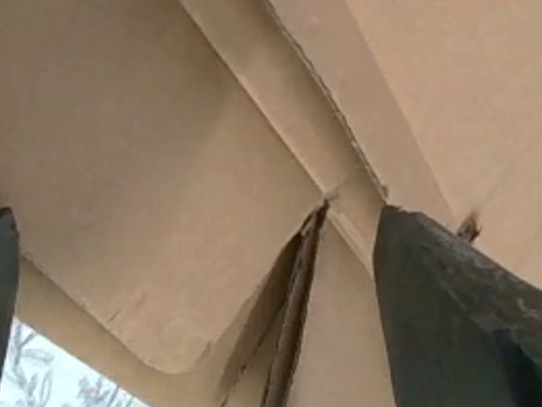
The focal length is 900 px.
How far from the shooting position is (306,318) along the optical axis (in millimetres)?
197

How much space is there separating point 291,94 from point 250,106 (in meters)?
0.011

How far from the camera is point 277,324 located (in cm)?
20.3

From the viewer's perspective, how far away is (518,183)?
0.242 metres

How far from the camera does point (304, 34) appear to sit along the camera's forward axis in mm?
176

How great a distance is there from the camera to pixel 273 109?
0.591 feet

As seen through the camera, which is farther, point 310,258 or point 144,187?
point 310,258

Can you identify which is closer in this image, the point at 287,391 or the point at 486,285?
the point at 486,285

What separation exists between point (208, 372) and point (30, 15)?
8.8 centimetres

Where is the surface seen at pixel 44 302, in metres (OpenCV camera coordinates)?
(-0.041, 0.018, 0.160)

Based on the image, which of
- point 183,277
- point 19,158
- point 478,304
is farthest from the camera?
point 183,277

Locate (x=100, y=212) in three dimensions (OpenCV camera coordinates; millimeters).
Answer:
(-31, 2, 161)

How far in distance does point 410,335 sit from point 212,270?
57 millimetres

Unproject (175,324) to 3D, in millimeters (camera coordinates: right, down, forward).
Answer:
(-19, 24, 179)

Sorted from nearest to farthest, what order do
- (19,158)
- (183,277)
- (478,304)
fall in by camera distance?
(478,304), (19,158), (183,277)

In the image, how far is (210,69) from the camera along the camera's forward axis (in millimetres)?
167

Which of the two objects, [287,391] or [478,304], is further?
[287,391]

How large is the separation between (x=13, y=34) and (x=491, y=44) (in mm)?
122

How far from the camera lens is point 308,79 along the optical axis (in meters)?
0.184

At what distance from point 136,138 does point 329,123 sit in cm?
4.8

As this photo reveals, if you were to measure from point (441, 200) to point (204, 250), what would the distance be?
0.229 feet

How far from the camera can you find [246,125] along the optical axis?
0.581ft

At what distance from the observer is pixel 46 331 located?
0.165 meters
